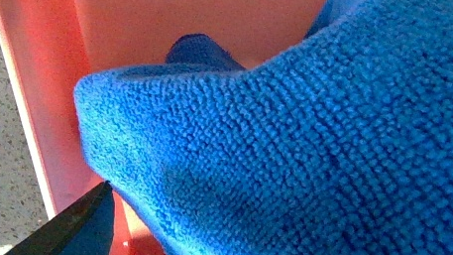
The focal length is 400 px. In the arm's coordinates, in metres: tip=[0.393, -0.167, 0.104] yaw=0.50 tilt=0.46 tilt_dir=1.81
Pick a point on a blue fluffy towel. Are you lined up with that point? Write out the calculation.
Blue fluffy towel: pixel (359, 161)
Spot straight below the gripper: (270, 195)
Gap right in the picture ≈ 0.008 m
Gap up in the picture ≈ 0.015 m
Picture right, in the arm's axes = (cos(yaw), sin(yaw)) = (cos(0.50), sin(0.50)) = (0.878, 0.479)
Picture up, in the arm's axes = (-sin(yaw), cos(yaw)) = (-0.479, 0.878)
Move = gap right × picture right + gap up × picture up = 0.008 × (0.878, 0.479) + 0.015 × (-0.479, 0.878) = (0.000, 0.017) m
New position = tip + move = (0.393, -0.167) + (0.000, 0.017) = (0.393, -0.150) m
Distance to move = √(0.000² + 0.017²) = 0.017 m
Lined up (within 0.02 m)? 0.017 < 0.02, so yes
